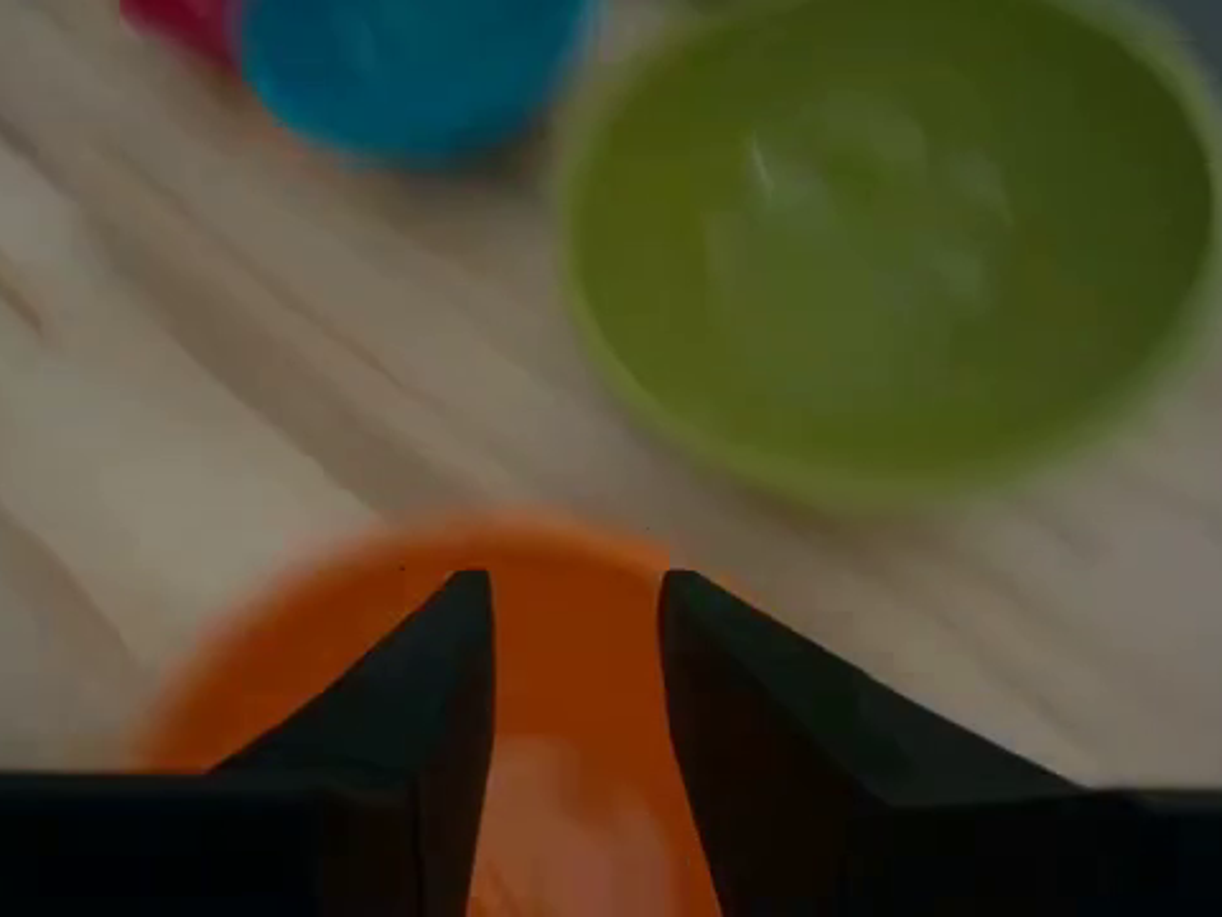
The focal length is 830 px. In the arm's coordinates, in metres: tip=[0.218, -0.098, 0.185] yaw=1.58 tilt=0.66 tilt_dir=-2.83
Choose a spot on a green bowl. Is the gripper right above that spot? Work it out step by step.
Green bowl: pixel (894, 243)
Where the gripper would land: (648, 657)
Error right in the image ≈ 0.093 m
Error up in the image ≈ 0.138 m
Image right, in the arm's axes = (cos(yaw), sin(yaw)) = (cos(1.58), sin(1.58)) = (-0.009, 1.000)
Image up, in the arm's axes = (-sin(yaw), cos(yaw)) = (-1.000, -0.009)
Move = error right × image right + error up × image up = 0.093 × (-0.009, 1.000) + 0.138 × (-1.000, -0.009) = (-0.139, 0.092) m
Goal = tip + move = (0.218, -0.098) + (-0.139, 0.092) = (0.079, -0.006) m
Length of the move = √((-0.139)² + 0.092²) = 0.167 m
Lined up (within 0.02 m)? 0.167 ≥ 0.02, so no
